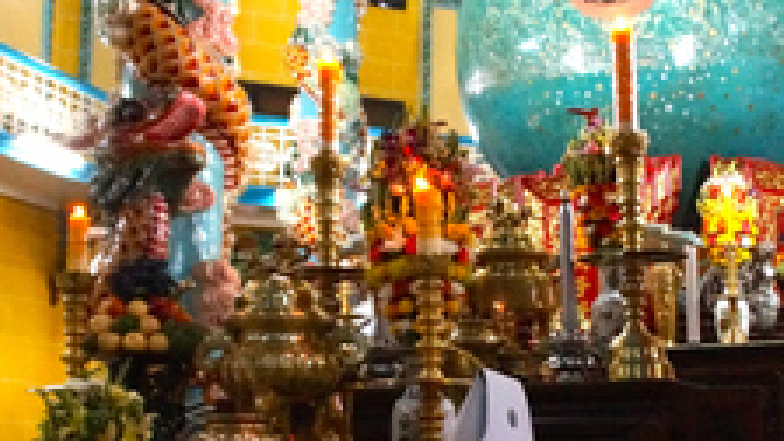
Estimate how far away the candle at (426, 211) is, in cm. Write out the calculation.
Opposite edges: (425, 176), (429, 257)
True size: about 24.8 cm
Size in pixels = sqrt((429 - 425)^2 + (257 - 176)^2) = 81 px
Focal length: about 1370 px
Depth = focal length * true size / size in pixels = 1370 * 24.8 / 81 = 419.5 cm
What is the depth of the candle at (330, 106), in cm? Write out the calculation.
Opposite edges: (330, 61), (330, 152)
True size: about 31.1 cm
Size in pixels = 152 - 61 = 91 px
Depth = focal length * true size / size in pixels = 1370 * 31.1 / 91 = 468.2 cm
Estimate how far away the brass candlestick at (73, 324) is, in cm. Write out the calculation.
Opposite edges: (75, 272), (69, 378)
True size: about 35.4 cm
Size in pixels = sqrt((75 - 69)^2 + (378 - 272)^2) = 106 px
Depth = focal length * true size / size in pixels = 1370 * 35.4 / 106 = 457.5 cm
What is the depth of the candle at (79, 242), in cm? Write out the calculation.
Opposite edges: (79, 201), (76, 273)
True size: about 21.2 cm
Size in pixels = sqrt((79 - 76)^2 + (273 - 201)^2) = 72 px
Depth = focal length * true size / size in pixels = 1370 * 21.2 / 72 = 403.4 cm
